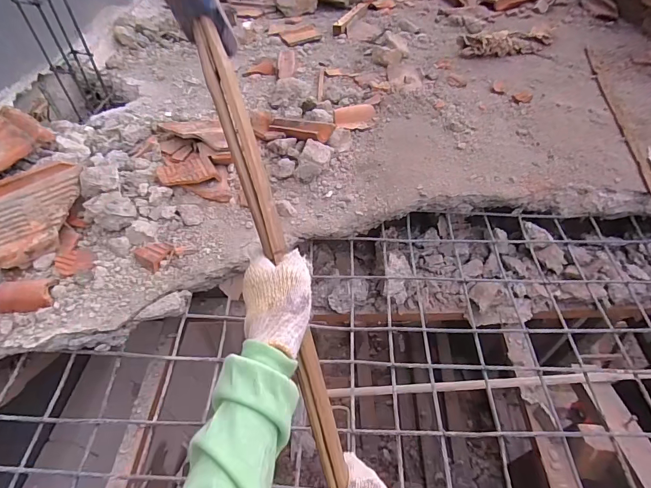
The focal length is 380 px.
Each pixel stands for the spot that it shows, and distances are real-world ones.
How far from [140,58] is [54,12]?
0.343 m

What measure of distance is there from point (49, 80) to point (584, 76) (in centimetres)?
186.5

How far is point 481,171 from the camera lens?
99.5 centimetres

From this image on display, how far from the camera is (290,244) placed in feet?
2.884

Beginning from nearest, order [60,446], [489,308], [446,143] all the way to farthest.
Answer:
1. [489,308]
2. [446,143]
3. [60,446]

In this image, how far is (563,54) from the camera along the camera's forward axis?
1.410 m

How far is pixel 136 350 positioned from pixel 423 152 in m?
0.911

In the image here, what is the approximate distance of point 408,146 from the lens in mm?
1078

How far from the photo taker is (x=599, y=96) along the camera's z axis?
1.233 metres

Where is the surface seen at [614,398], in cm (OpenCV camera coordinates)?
(59.0, 31.6, 75.9)

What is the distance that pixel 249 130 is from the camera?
43.3 centimetres

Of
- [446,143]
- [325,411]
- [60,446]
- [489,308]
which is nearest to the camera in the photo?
[325,411]

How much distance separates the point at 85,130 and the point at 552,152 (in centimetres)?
129.5

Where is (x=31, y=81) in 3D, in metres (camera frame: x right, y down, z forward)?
(-0.944, -0.522, 1.219)

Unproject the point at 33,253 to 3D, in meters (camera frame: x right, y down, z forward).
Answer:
(-0.588, 0.018, 0.764)

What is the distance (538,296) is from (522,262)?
0.100 m

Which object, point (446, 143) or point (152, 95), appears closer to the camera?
point (446, 143)

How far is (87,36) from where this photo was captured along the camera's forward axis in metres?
1.506

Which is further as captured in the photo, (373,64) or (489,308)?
(373,64)

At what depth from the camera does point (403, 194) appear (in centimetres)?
94.3

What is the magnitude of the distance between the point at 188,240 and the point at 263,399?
0.596 meters

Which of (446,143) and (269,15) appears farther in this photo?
(269,15)

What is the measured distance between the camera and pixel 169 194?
0.920 m
